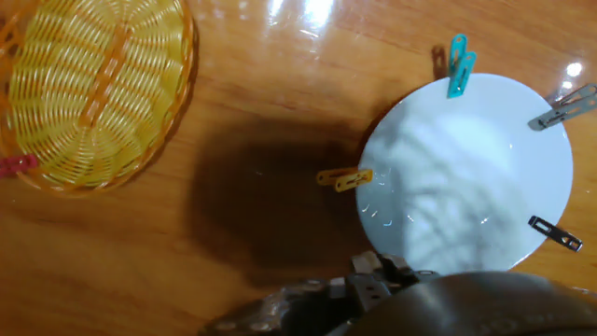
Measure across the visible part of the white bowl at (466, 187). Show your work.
Physical size ≈ 18.5 cm
Edges: (372, 179), (573, 166)
Apparent size = √((573 - 372)² + (179 - 166)²) = 201 px
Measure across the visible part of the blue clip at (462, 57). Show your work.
Physical size ≈ 5.2 cm
Edges: (459, 95), (464, 36)
Apparent size = √((464 - 459)² + (95 - 36)²) = 59 px
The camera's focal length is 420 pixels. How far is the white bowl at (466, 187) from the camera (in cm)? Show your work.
Distance from the camera = focal length · physical size / apparent size = 420 · 18.5 / 201 = 38.7 cm
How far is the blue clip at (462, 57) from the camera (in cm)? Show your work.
Distance from the camera = focal length · physical size / apparent size = 420 · 5.2 / 59 = 37.0 cm
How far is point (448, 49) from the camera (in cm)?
39.5
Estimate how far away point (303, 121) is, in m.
0.407
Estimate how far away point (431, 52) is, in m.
0.395
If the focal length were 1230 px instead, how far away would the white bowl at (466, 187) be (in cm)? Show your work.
Distance from the camera = focal length · physical size / apparent size = 1230 · 18.5 / 201 = 113.2 cm
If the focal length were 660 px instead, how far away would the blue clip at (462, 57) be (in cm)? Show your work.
Distance from the camera = focal length · physical size / apparent size = 660 · 5.2 / 59 = 58.2 cm
